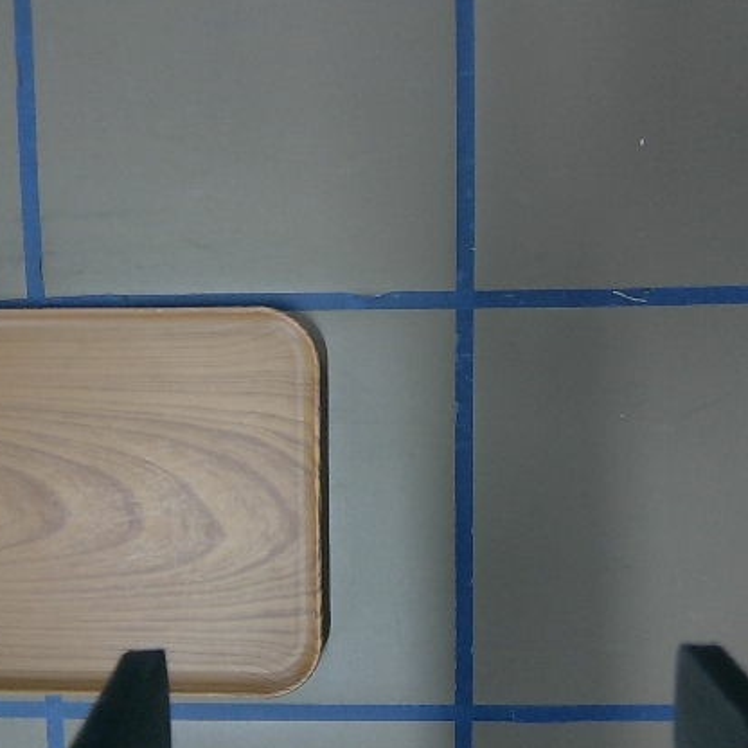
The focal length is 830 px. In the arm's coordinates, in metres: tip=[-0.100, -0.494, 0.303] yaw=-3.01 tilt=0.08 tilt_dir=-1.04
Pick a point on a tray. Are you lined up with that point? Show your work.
Tray: at (33, 493)
Where the gripper would land: (395, 447)
Gap right in the picture: about -0.212 m
Gap up in the picture: about -0.023 m
Picture right, in the arm's axes = (cos(yaw), sin(yaw)) = (cos(-3.01), sin(-3.01)) = (-0.991, -0.131)
Picture up, in the arm's axes = (-sin(yaw), cos(yaw)) = (0.131, -0.991)
Move = gap right * picture right + gap up * picture up = -0.212 * (-0.991, -0.131) + (-0.023) * (0.131, -0.991) = (0.207, 0.051) m
New position = tip + move = (-0.100, -0.494) + (0.207, 0.051) = (0.107, -0.443) m
Distance to move = sqrt(0.207^2 + 0.051^2) = 0.213 m
Lined up (within 0.02 m)? 0.213 >= 0.02, so no
